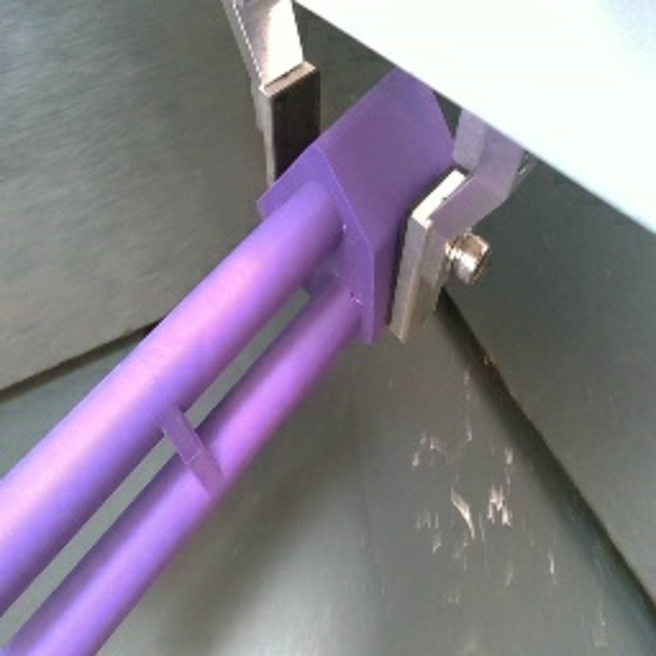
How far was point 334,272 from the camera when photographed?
0.444 feet

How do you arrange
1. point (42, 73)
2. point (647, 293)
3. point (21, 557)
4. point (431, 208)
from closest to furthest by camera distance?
1. point (21, 557)
2. point (431, 208)
3. point (647, 293)
4. point (42, 73)

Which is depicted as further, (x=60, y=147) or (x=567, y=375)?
(x=60, y=147)

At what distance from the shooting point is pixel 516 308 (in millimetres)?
183

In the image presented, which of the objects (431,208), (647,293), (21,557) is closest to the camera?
(21,557)

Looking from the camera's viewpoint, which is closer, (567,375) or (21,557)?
(21,557)

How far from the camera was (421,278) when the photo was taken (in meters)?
0.123

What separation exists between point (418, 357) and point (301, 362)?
0.318 ft

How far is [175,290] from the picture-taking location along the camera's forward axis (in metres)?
0.214

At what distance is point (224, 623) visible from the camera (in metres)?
0.152

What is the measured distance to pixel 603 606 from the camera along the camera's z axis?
5.83 inches

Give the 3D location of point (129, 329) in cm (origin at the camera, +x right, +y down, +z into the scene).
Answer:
(-10.1, -0.1, 21.1)

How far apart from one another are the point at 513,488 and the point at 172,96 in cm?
21.4

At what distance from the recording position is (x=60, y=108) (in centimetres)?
19.1

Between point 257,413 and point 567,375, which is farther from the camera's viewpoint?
point 567,375

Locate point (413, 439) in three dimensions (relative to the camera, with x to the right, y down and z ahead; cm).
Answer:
(4.3, 3.7, 18.3)

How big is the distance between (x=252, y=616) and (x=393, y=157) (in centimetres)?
13.4

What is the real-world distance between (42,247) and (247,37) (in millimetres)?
135

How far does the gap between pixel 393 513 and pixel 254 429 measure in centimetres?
7.9

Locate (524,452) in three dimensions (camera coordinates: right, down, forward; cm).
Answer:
(9.1, 4.1, 17.7)

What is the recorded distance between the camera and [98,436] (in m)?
0.094

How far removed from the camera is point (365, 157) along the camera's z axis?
0.384ft

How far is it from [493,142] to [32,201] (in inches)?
8.10
